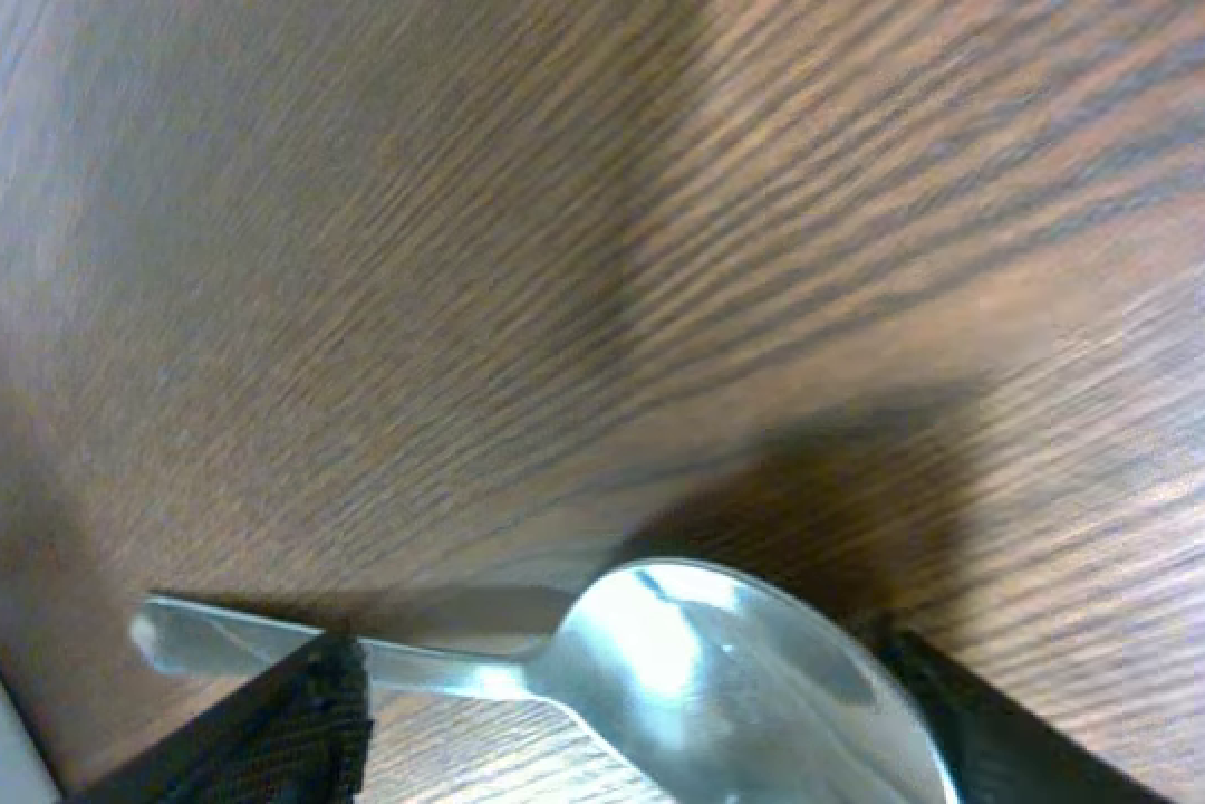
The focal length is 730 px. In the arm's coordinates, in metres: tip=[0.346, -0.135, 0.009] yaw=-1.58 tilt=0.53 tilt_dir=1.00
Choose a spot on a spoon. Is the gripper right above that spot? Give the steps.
Spoon: pixel (690, 657)
Going straight down, the gripper lands at: (653, 625)
Offset right in the picture ≈ 0.006 m
Offset up in the picture ≈ -0.004 m
Picture right, in the arm's axes = (cos(yaw), sin(yaw)) = (cos(-1.58), sin(-1.58)) = (-0.009, -1.000)
Picture up, in the arm's axes = (-sin(yaw), cos(yaw)) = (1.000, -0.009)
Move = offset right × picture right + offset up × picture up = 0.006 × (-0.009, -1.000) + (-0.004) × (1.000, -0.009) = (-0.004, -0.006) m
Goal = tip + move = (0.346, -0.135) + (-0.004, -0.006) = (0.342, -0.141) m
Distance to move = √((-0.004)² + (-0.006)²) = 0.007 m
Lined up (within 0.02 m)? 0.007 < 0.02, so yes
